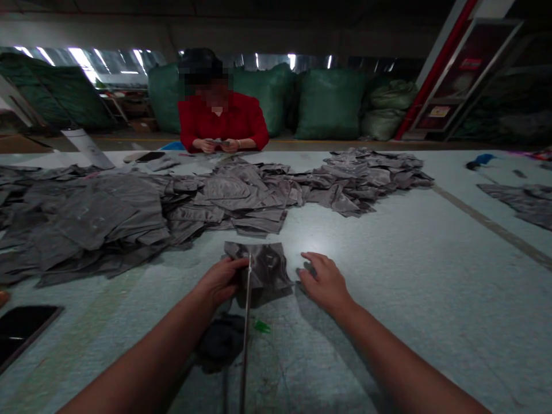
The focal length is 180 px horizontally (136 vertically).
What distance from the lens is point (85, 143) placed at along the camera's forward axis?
30.45 inches

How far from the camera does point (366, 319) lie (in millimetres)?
253

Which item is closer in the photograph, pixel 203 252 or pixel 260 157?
pixel 203 252

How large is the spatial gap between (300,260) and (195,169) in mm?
726

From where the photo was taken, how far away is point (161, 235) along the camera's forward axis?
15.41 inches

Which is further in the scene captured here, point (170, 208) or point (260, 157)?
point (260, 157)

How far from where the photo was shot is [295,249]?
430 mm

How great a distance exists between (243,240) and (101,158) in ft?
2.957

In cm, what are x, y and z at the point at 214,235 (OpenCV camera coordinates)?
(-15.7, 9.8, 47.3)

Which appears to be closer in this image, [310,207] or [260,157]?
[310,207]

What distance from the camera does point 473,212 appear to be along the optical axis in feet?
1.804

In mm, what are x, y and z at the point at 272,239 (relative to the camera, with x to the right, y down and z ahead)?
(-7, 110, 456)

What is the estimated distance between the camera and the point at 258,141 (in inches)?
39.82

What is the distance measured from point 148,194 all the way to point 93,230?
14.0cm

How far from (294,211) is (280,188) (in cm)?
11.4

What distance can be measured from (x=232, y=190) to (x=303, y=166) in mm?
440

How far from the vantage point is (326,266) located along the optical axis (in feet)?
1.072

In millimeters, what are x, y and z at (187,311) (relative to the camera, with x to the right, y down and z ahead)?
(-116, 182, 247)

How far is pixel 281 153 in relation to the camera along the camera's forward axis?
104.1 cm

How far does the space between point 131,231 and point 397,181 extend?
32.20 inches

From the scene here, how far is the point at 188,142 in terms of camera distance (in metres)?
0.973
